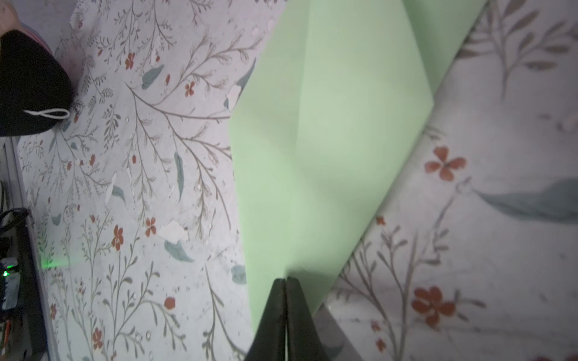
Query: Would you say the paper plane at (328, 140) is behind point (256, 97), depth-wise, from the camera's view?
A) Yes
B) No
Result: B
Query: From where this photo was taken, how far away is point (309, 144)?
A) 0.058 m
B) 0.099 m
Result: B
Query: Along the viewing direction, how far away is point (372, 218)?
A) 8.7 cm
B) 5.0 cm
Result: A
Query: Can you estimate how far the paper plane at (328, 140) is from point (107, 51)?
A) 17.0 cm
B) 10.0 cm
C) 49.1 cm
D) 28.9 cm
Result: D
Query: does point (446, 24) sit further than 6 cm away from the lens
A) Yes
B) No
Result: A
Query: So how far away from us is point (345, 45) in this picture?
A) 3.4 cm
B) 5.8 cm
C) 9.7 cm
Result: C
